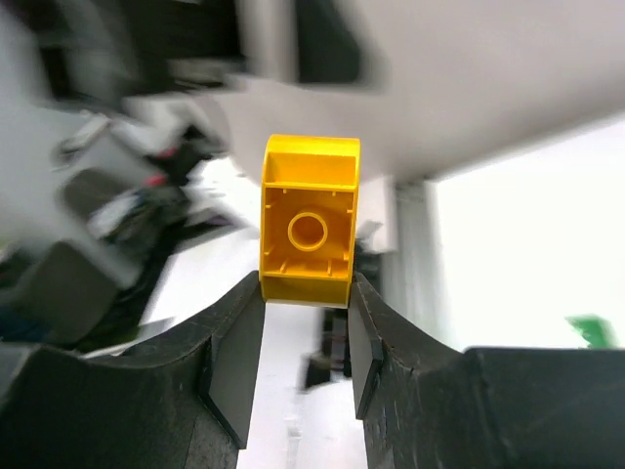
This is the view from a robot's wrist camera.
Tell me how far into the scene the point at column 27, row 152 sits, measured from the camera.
The depth of the point at column 27, row 152 is 227.2 cm.

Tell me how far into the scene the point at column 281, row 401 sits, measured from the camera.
The depth of the point at column 281, row 401 is 54.2 cm.

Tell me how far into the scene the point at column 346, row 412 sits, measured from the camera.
The depth of the point at column 346, row 412 is 47.6 cm.

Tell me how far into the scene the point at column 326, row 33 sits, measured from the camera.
The depth of the point at column 326, row 33 is 15.8 cm.

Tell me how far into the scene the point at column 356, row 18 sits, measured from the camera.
The depth of the point at column 356, row 18 is 55.6 cm.

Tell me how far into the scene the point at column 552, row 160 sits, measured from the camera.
The depth of the point at column 552, row 160 is 56.3 cm.

